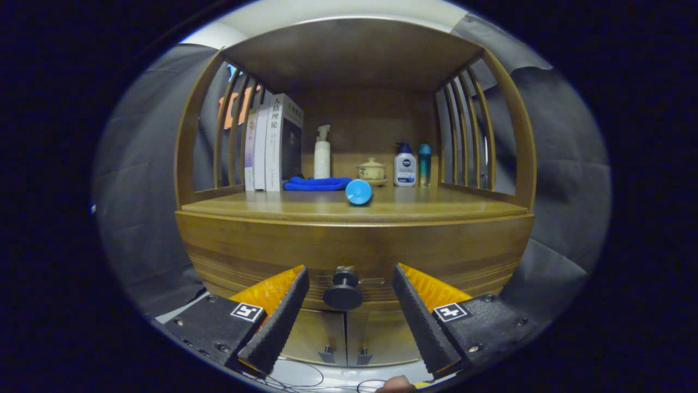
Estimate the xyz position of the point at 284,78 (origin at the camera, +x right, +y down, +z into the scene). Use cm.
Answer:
(-20.0, -40.0, 35.7)

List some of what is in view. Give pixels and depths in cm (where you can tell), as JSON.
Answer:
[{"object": "blue cloth", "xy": [317, 183], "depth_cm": 39.0}, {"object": "drawer", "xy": [354, 254]}, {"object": "spray bottle", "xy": [323, 153], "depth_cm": 46.7}, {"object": "blue ball", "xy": [358, 191], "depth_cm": 22.1}, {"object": "small lidded pot", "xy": [372, 170], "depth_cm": 44.2}]

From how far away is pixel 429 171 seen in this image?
49.3 centimetres

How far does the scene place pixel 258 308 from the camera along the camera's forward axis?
6.5 centimetres

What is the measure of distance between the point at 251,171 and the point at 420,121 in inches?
20.37

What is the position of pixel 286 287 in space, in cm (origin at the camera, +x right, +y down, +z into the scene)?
(-4.8, 7.3, 10.2)

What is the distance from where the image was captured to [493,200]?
9.13 inches

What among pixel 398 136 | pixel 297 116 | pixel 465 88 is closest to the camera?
pixel 465 88

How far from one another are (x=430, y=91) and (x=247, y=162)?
59.9cm

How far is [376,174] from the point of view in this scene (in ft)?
1.467

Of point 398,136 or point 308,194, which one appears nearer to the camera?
point 308,194

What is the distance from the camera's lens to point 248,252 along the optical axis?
0.155 metres

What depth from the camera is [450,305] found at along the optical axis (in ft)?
0.219

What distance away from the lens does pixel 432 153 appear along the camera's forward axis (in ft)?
1.615

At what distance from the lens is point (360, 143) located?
50.2 cm

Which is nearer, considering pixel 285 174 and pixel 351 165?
pixel 285 174

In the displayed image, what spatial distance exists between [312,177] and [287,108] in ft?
0.813

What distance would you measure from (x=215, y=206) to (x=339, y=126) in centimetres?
43.3
